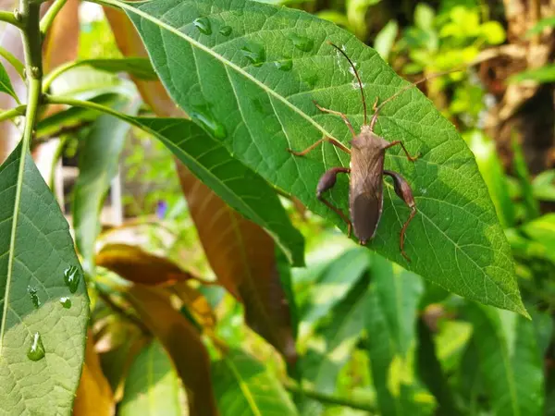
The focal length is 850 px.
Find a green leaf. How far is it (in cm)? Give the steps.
Pixel: (97, 179)
Endpoints: (84, 268), (119, 102)
Span in the image = √((119 − 84)² + (268 − 102)²) = 170 px
True span ≈ 5.7 cm
Distance = focal length × true span / span in the image = 850 × 5.7 / 170 = 28.5 cm
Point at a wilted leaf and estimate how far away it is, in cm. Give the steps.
Pixel: (241, 263)
Endpoints: (182, 168), (295, 359)
Span in the image = √((295 − 182)² + (359 − 168)²) = 222 px
True span ≈ 7.4 cm
Distance = focal length × true span / span in the image = 850 × 7.4 / 222 = 28.3 cm
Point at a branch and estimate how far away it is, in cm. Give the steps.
Pixel: (331, 398)
Endpoints: (285, 387), (376, 410)
Span in the image = √((376 − 285)² + (410 − 387)²) = 94 px
True span ≈ 4.1 cm
Distance = focal length × true span / span in the image = 850 × 4.1 / 94 = 37.1 cm
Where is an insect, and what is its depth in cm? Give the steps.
Pixel: (365, 173)
Endpoints: (341, 49), (408, 260)
Span in the image = √((408 − 341)² + (260 − 49)²) = 221 px
True span ≈ 5.3 cm
Distance = focal length × true span / span in the image = 850 × 5.3 / 221 = 20.4 cm
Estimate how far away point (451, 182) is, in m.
0.198
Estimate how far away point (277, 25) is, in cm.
20.3
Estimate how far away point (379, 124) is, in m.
0.204
